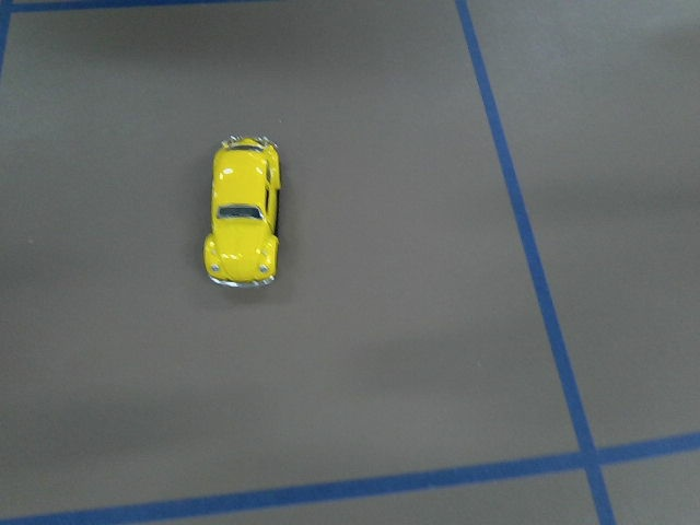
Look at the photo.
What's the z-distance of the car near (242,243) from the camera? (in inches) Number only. 13.1
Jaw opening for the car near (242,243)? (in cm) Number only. 4.4
